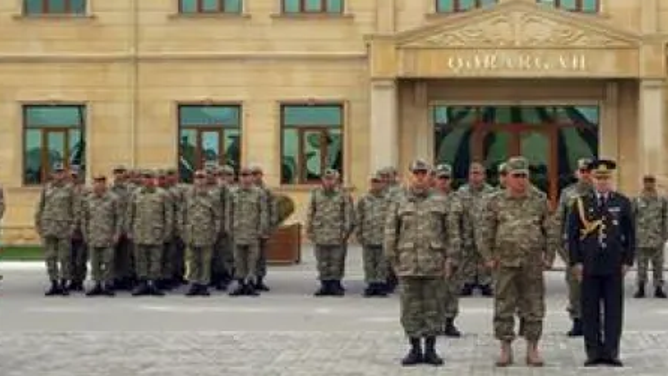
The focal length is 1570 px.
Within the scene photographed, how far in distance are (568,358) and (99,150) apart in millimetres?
22717

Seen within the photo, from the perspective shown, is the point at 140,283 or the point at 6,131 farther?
the point at 6,131

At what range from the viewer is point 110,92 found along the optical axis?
35649 mm

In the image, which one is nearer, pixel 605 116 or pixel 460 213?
pixel 460 213

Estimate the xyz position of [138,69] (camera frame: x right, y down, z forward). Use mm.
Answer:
(-4345, -2653, 35564)

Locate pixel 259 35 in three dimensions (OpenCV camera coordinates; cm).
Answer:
(-165, -343, 3540)

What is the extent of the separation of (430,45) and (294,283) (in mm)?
9659

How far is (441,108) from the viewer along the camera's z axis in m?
34.5

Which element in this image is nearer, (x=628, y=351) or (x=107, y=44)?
(x=628, y=351)

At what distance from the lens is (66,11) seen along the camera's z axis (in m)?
35.9

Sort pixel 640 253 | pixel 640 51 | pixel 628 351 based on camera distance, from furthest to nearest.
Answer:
1. pixel 640 51
2. pixel 640 253
3. pixel 628 351

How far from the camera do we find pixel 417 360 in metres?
13.7

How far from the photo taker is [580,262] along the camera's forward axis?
45.8 ft

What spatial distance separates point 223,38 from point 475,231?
748 inches

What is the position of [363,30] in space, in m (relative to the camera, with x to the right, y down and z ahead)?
(0.65, -3.51, 35.05)

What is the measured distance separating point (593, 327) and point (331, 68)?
21985 millimetres

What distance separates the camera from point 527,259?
535 inches

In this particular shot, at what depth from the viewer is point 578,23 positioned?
32.5m

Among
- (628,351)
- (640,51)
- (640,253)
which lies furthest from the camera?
(640,51)

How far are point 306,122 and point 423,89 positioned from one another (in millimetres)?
2782

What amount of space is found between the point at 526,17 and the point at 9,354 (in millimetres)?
19577

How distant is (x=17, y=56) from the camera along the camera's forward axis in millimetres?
35865

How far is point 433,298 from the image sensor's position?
45.5 feet
